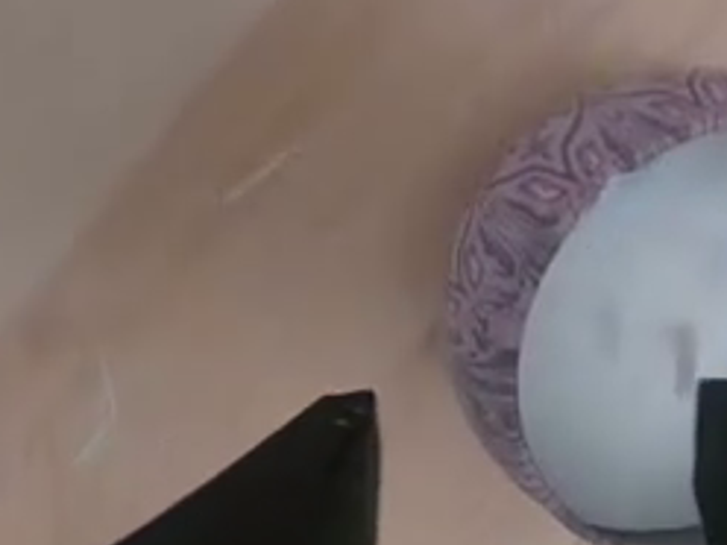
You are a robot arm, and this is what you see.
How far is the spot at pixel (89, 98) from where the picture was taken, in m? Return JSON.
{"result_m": 0.124}
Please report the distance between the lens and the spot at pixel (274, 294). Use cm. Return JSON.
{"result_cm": 13.8}
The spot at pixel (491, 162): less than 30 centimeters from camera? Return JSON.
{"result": true}
